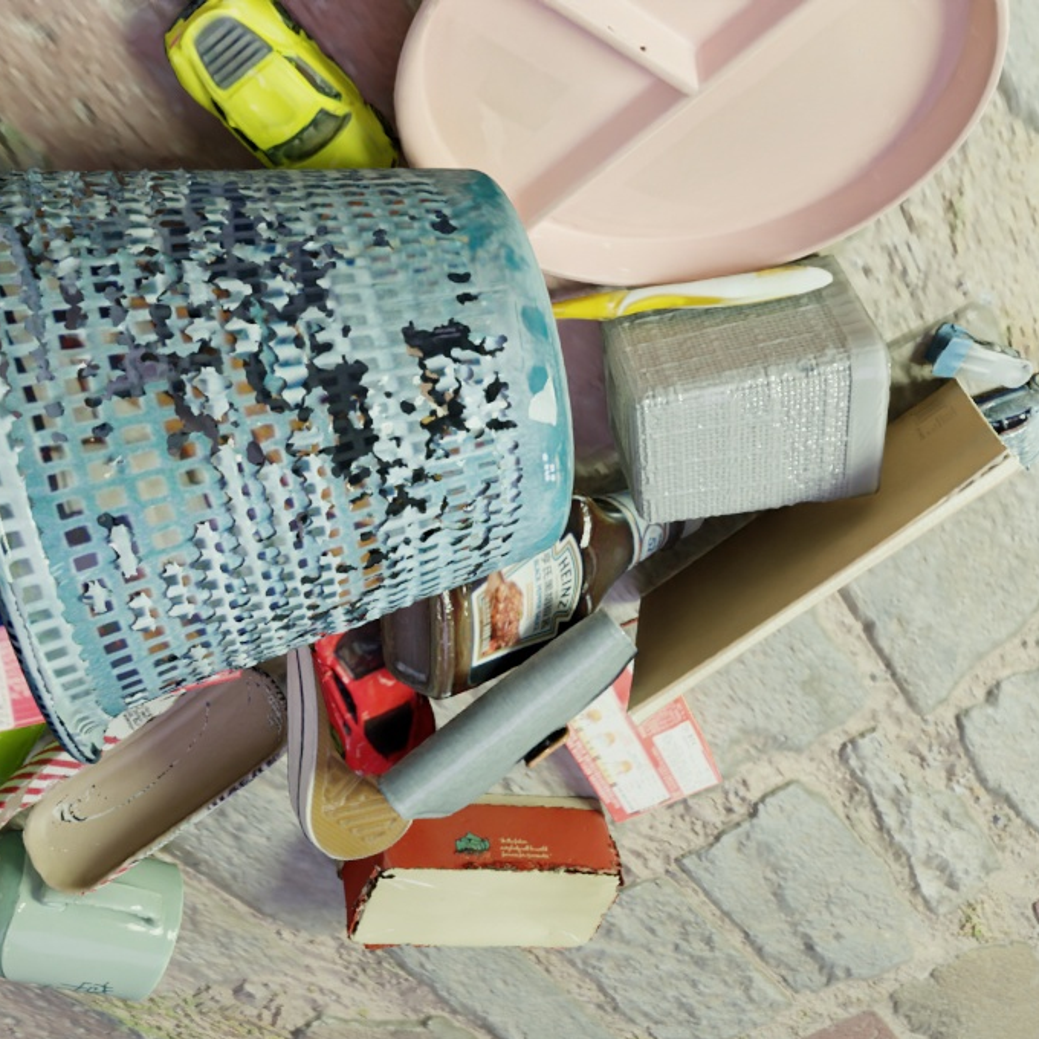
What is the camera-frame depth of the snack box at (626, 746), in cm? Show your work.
Opposite edges: (621, 673), (693, 794)
Real span parallel to the image plane ~ 8.6 cm
Span in the image = sqrt((693 - 621)**2 + (794 - 673)**2) = 141 px
Focal length ~ 1400 px
Depth = focal length * real span / span in the image = 1400 * 8.6 / 141 = 85.4 cm
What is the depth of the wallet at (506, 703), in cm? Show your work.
Opposite edges: (398, 813), (621, 629)
Real span parallel to the image plane ~ 13.7 cm
Span in the image = sqrt((621 - 398)**2 + (813 - 629)**2) = 289 px
Depth = focal length * real span / span in the image = 1400 * 13.7 / 289 = 66.4 cm
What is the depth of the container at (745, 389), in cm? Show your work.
Opposite edges: (613, 425), (888, 365)
Real span parallel to the image plane ~ 13.2 cm
Span in the image = sqrt((888 - 613)**2 + (425 - 365)**2) = 281 px
Depth = focal length * real span / span in the image = 1400 * 13.2 / 281 = 65.8 cm
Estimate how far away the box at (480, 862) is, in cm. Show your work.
Opposite edges: (339, 875), (622, 875)
Real span parallel to the image plane ~ 17.9 cm
Span in the image = 622 - 339 = 283 px
Depth = focal length * real span / span in the image = 1400 * 17.9 / 283 = 88.6 cm
